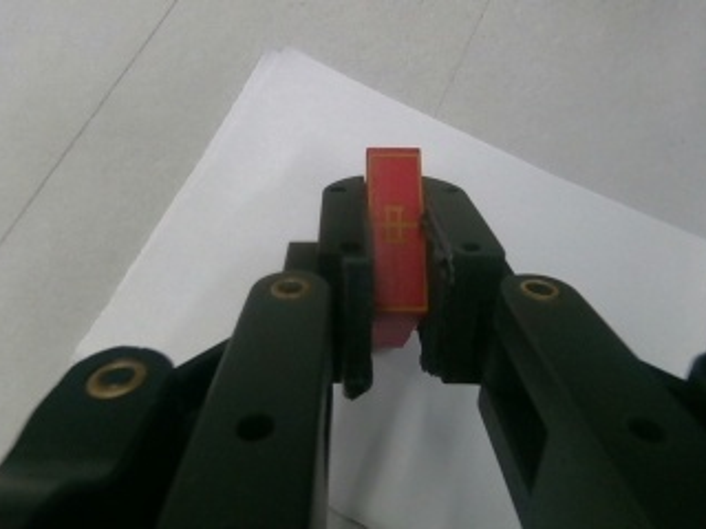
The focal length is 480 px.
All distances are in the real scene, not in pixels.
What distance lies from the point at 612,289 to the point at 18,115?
178 mm

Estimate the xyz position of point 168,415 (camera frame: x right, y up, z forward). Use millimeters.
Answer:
(-24, -20, 63)

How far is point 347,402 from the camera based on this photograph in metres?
0.120

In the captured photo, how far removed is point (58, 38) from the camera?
14.8 cm

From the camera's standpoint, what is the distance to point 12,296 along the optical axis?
12.5 centimetres

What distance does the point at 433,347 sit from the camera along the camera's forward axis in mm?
92

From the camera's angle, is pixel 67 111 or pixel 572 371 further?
pixel 67 111

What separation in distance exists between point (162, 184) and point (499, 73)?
0.109 metres

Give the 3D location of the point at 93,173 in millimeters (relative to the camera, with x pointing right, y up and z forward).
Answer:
(-74, 26, 136)

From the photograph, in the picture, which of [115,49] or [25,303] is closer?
[25,303]

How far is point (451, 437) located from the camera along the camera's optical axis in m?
0.119

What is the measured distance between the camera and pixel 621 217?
14.0cm

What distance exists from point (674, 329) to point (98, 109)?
177mm

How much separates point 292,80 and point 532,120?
7.5 cm

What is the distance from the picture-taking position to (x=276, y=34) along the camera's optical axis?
6.00 inches

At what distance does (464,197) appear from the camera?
10.5 cm

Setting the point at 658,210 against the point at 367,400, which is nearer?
the point at 367,400
